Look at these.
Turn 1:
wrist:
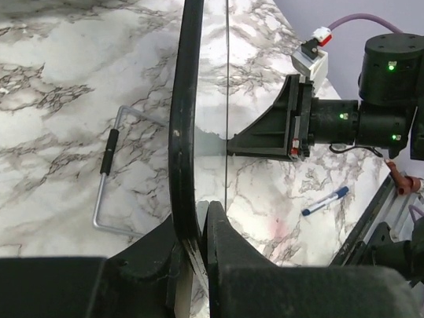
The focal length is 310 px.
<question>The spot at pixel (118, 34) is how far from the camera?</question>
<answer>430 mm.</answer>
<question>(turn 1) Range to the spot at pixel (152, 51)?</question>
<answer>453 mm.</answer>
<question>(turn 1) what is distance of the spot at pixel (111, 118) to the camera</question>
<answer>367 mm.</answer>
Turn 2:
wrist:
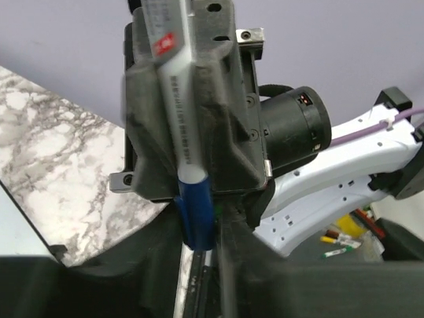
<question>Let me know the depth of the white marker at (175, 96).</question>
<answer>89 mm.</answer>
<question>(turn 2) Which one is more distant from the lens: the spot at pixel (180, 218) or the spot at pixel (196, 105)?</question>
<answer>The spot at pixel (180, 218).</answer>
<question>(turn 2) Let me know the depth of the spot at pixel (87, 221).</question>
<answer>522 mm.</answer>
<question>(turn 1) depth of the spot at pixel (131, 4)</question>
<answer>471 mm.</answer>
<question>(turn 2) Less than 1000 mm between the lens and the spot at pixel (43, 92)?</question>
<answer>Yes.</answer>
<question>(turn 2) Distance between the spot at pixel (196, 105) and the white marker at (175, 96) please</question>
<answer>7 mm.</answer>
